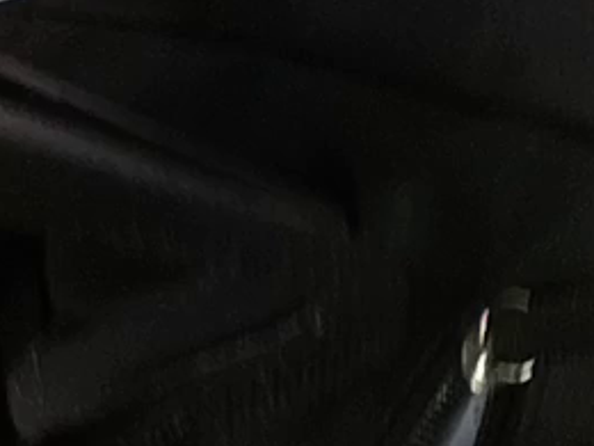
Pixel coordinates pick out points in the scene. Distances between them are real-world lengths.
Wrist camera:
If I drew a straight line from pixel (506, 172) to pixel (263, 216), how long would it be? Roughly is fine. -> About 6 cm, straight-line.
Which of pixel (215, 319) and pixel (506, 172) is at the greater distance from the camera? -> Pixel (506, 172) is the more distant one.
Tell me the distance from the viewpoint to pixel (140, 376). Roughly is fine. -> It's 11 cm away.
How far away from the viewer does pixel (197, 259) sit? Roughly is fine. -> Pixel (197, 259) sits about 10 cm away.
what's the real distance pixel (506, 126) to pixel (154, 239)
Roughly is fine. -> roughly 8 cm
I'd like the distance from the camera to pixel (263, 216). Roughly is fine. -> About 11 cm.
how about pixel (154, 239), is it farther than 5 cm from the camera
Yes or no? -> Yes
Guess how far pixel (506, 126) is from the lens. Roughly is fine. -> 15 cm.
